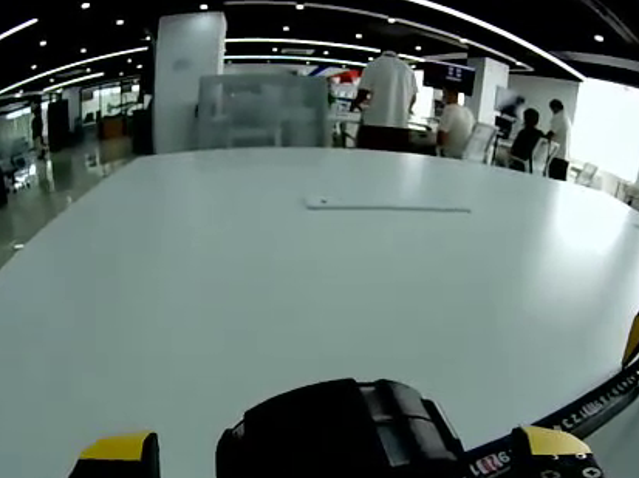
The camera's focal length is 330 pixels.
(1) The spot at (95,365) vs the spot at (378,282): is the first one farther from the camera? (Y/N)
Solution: N.
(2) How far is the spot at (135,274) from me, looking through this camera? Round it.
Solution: Roughly 29 centimeters.
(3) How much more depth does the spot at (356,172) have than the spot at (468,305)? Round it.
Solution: Roughly 43 centimeters.
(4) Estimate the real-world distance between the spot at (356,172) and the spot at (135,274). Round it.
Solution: Roughly 52 centimeters.
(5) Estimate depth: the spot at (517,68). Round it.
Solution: Roughly 515 centimeters.
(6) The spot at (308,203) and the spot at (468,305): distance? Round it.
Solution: Roughly 29 centimeters.
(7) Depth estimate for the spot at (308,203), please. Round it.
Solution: Roughly 49 centimeters.
